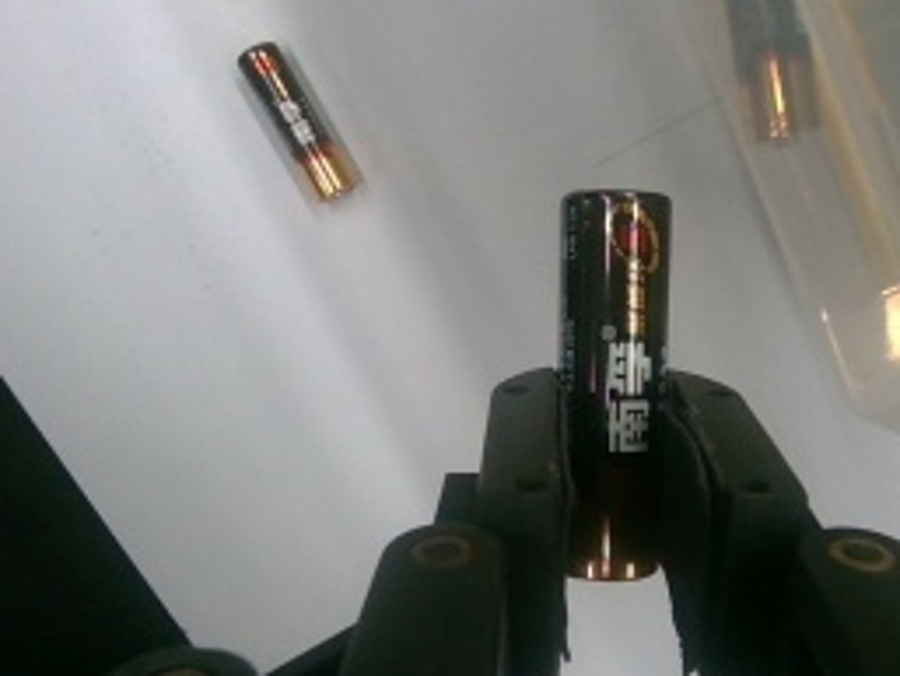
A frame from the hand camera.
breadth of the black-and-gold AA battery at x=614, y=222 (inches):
0.6
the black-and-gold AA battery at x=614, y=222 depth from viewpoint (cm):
9.8
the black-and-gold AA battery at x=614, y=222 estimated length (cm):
5.4
